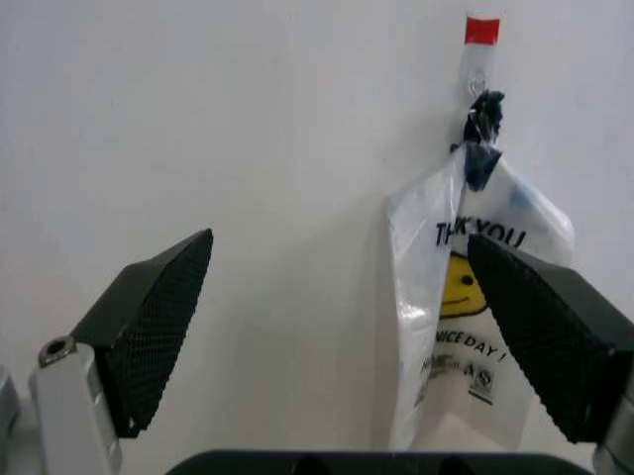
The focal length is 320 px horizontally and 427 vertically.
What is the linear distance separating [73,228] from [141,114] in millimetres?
141

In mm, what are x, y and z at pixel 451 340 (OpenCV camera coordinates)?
(232, 129, 542)

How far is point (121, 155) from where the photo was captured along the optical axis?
0.393 metres

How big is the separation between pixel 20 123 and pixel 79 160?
63mm

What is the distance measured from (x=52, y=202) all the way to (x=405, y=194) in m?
0.461

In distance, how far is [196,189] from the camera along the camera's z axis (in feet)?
1.378

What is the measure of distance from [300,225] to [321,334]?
14.3 cm

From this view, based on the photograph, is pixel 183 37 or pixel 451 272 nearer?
pixel 183 37

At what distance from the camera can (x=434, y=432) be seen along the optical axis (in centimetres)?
60.1

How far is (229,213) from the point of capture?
0.435 m

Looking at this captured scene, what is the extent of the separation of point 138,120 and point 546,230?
55.9 cm

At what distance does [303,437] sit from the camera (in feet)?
1.821

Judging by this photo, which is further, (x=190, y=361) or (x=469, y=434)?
(x=469, y=434)

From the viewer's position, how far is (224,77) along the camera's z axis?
39.3 cm

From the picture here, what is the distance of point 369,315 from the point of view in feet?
1.704

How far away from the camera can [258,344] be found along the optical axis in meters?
0.493

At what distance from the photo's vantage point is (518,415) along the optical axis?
1.748 feet

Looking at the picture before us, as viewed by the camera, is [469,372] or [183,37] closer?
[183,37]

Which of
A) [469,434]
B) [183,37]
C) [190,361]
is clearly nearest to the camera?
[183,37]

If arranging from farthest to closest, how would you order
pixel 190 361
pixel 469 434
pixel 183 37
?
pixel 469 434, pixel 190 361, pixel 183 37

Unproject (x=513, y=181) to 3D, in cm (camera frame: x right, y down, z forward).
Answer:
(29.5, -6.4, 47.2)

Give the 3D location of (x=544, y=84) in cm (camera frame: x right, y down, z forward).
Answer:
(34.6, -17.5, 47.8)

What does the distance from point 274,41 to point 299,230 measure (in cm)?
18.8
